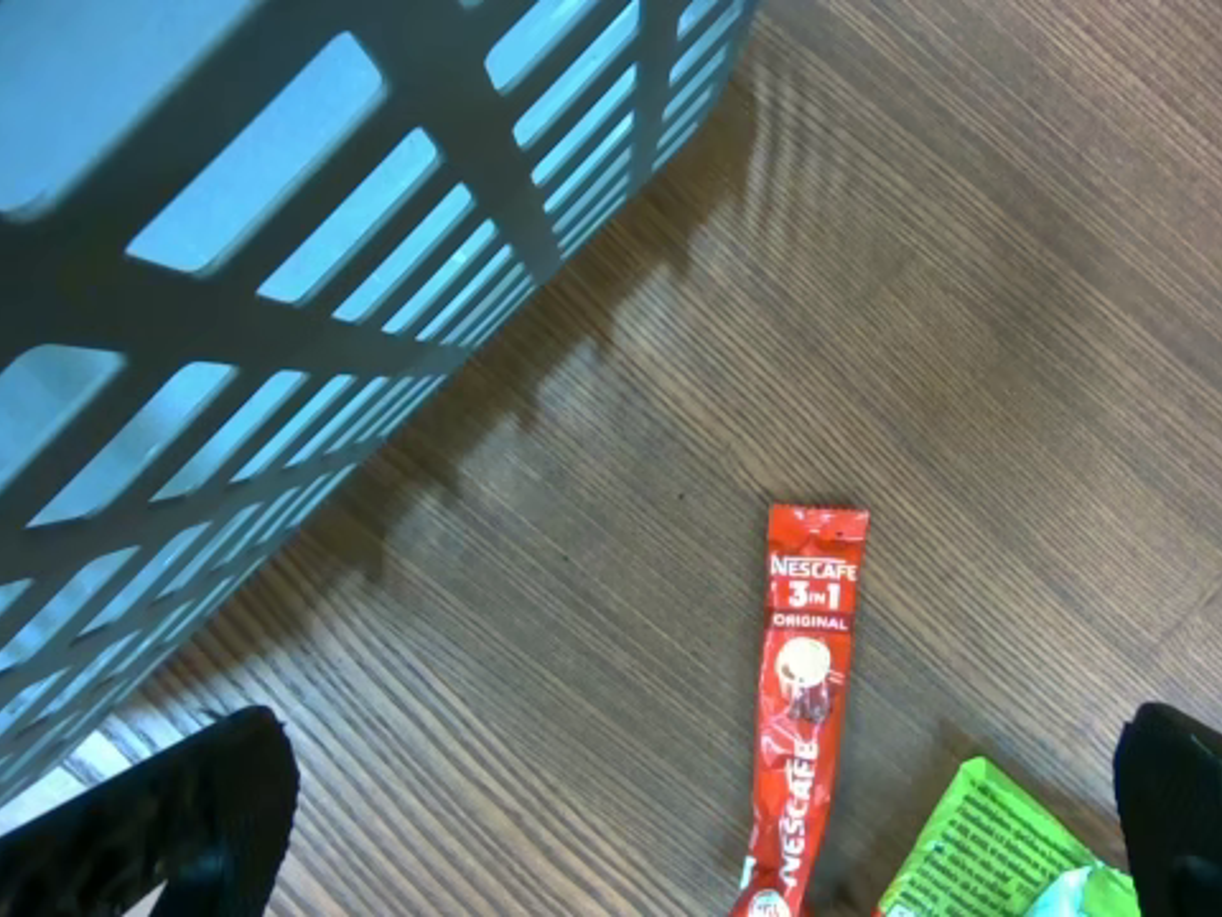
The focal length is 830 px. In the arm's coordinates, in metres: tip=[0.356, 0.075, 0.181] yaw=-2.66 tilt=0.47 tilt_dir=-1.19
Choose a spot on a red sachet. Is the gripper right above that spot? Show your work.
Red sachet: pixel (818, 536)
Spot straight below the gripper: (680, 560)
Error right in the image ≈ 0.048 m
Error up in the image ≈ 0.010 m
Image right, in the arm's axes = (cos(yaw), sin(yaw)) = (cos(-2.66), sin(-2.66)) = (-0.886, -0.463)
Image up, in the arm's axes = (-sin(yaw), cos(yaw)) = (0.463, -0.886)
Move = error right * image right + error up * image up = 0.048 * (-0.886, -0.463) + 0.010 * (0.463, -0.886) = (-0.038, -0.031) m
New position = tip + move = (0.356, 0.075) + (-0.038, -0.031) = (0.318, 0.044) m
Distance to move = sqrt((-0.038)^2 + (-0.031)^2) = 0.049 m
Lined up (within 0.02 m)? 0.049 >= 0.02, so no
